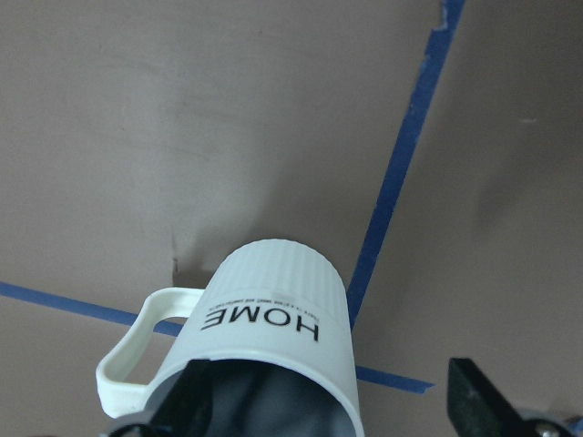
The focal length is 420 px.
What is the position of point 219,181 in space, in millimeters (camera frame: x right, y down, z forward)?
(-38, -20, 220)

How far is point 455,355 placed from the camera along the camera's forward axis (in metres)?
0.249

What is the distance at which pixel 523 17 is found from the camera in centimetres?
18.1

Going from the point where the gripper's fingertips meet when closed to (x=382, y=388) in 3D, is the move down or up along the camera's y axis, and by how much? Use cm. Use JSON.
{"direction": "down", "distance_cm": 4.7}

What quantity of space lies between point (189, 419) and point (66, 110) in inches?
6.61

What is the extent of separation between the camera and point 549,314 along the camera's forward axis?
234mm

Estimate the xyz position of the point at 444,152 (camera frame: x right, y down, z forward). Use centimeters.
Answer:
(7.3, -3.3, 20.5)

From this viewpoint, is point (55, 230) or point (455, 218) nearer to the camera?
point (455, 218)

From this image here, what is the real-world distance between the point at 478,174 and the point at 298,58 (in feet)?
0.341

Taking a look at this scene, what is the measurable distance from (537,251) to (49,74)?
0.263m

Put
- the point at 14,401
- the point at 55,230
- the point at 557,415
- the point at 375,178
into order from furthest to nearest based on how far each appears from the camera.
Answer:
the point at 14,401 > the point at 557,415 > the point at 55,230 > the point at 375,178

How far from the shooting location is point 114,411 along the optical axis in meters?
0.176

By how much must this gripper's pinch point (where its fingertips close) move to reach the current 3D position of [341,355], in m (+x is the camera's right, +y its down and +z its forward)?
(0.006, -0.004, 0.005)

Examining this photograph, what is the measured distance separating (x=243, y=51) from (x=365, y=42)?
5.6 cm

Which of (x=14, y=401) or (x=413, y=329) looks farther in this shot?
(x=14, y=401)

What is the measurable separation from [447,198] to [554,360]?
0.123m

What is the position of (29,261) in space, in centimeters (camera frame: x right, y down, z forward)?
(-15.5, 2.4, 24.7)

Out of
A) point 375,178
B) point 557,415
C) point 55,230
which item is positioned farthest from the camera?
point 557,415

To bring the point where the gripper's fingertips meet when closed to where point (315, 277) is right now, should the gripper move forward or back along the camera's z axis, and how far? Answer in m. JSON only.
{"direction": "forward", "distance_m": 0.043}

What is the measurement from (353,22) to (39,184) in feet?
0.599

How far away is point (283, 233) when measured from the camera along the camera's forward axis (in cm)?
22.8

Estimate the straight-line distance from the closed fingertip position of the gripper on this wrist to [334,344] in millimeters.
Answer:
11

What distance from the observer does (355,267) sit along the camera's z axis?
232 mm

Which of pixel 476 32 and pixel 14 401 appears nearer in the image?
pixel 476 32

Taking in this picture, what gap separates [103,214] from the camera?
0.232 m

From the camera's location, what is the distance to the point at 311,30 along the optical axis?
190mm

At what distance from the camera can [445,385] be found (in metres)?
0.258
